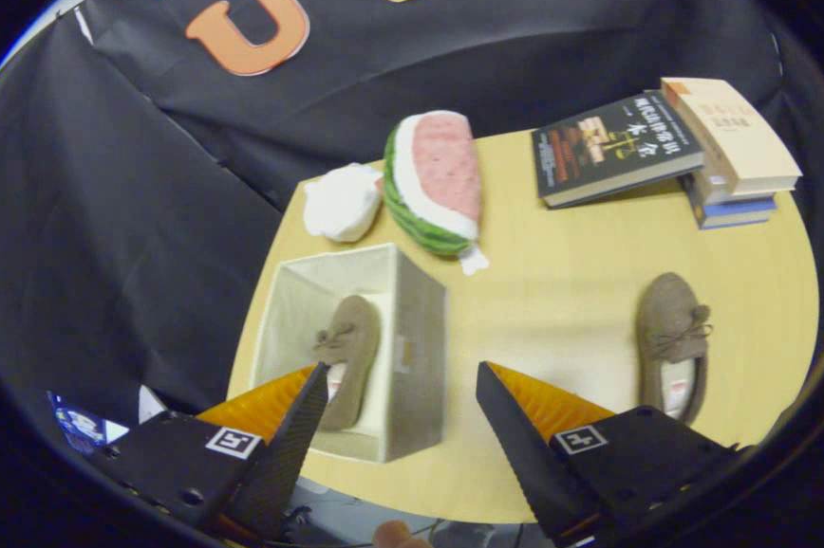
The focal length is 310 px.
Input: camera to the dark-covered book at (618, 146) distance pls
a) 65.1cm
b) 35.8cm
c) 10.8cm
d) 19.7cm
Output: b) 35.8cm
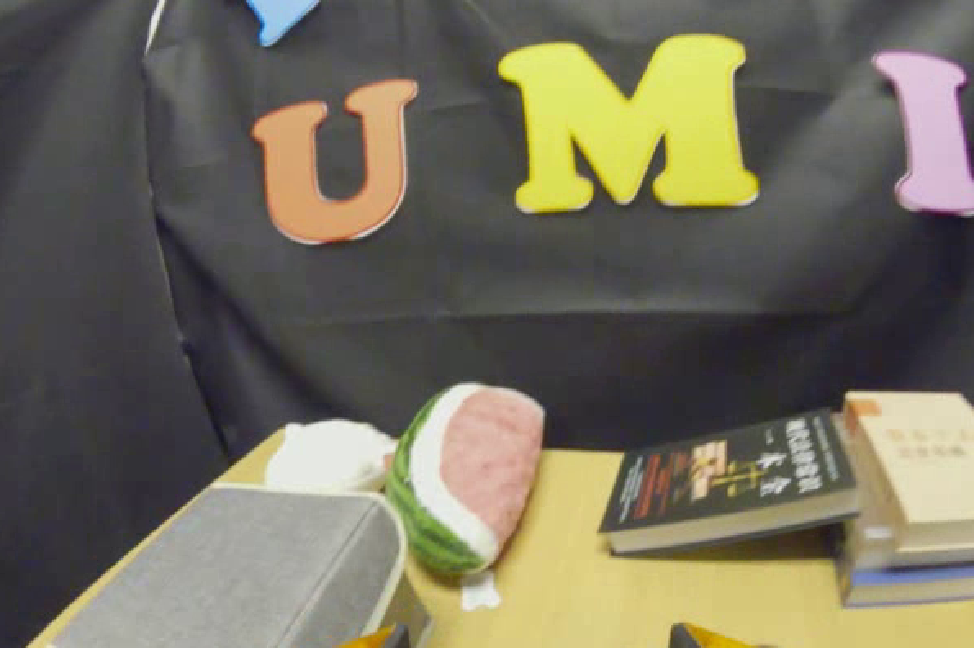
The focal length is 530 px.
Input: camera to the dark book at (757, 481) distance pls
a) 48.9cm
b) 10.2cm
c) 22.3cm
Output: a) 48.9cm
